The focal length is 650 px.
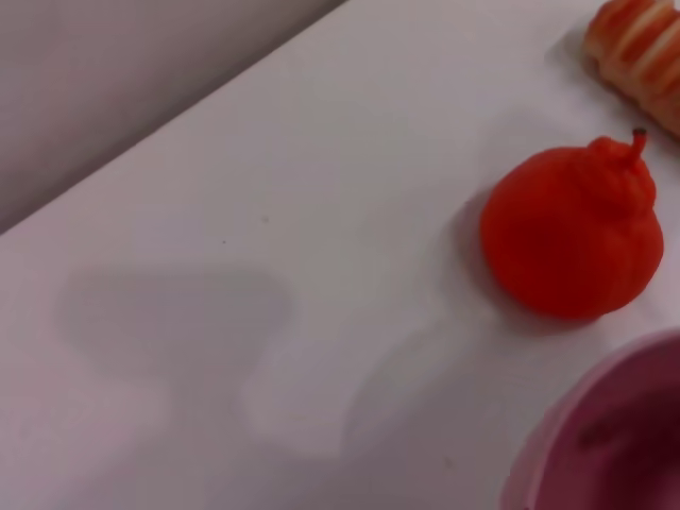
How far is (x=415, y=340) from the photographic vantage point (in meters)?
0.303

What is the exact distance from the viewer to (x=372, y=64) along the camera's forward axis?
1.222 feet

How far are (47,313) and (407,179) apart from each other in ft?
0.613

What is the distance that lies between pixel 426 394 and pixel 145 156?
0.608 ft

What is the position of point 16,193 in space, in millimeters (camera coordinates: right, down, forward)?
(-162, -33, 336)

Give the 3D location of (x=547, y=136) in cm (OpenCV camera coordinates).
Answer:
(11.8, -6.7, 35.9)

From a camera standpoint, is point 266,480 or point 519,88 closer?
point 266,480

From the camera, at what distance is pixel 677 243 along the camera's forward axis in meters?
0.336

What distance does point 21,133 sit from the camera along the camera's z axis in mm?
310

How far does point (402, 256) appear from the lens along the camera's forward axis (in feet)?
1.053

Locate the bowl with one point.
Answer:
[611,436]

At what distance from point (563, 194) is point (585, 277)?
0.125 feet

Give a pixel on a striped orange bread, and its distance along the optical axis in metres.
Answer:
(643, 48), 0.345 metres

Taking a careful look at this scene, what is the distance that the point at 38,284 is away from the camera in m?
0.301

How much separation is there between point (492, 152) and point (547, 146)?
0.104ft

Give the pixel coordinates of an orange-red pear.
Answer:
(573, 239)

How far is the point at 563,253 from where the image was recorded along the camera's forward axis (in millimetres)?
290

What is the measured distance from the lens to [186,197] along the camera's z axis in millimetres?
327
